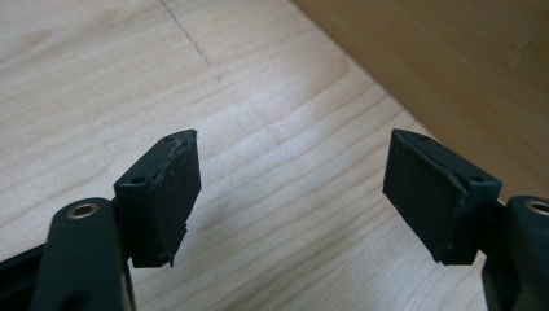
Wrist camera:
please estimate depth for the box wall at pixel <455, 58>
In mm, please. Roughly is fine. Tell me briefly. Approximately 109 mm.
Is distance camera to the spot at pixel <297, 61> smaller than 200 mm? yes
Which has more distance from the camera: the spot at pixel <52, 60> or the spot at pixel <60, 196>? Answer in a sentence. The more distant is the spot at pixel <52, 60>.
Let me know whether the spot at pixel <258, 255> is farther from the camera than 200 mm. no
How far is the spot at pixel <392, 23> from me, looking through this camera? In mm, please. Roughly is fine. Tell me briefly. About 124 mm.
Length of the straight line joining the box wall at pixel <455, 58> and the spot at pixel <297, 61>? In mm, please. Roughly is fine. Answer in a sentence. My estimate is 73 mm.
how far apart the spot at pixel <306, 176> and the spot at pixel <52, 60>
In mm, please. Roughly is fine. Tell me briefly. Estimated: 139 mm.
